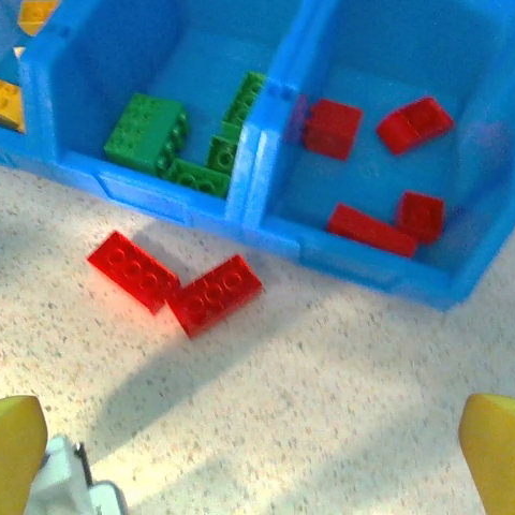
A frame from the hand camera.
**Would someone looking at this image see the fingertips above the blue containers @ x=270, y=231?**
no

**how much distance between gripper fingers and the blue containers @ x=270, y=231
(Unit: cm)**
19.5 centimetres

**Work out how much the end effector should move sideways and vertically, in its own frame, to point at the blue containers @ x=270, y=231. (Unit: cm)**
1.5 centimetres right and 3.3 centimetres down

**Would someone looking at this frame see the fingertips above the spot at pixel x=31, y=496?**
yes

